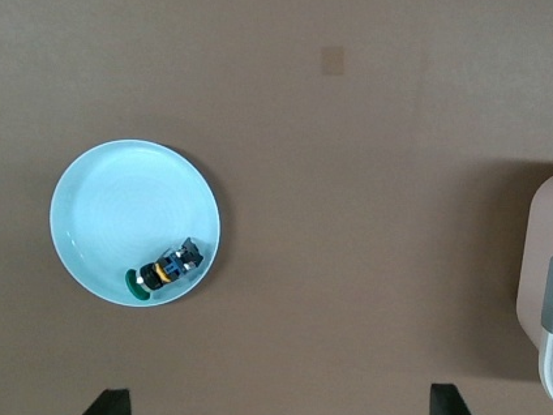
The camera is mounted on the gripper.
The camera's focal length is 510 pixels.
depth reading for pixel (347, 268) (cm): 56.3
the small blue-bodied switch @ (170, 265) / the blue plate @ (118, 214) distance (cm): 8.8
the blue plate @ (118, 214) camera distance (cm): 57.2
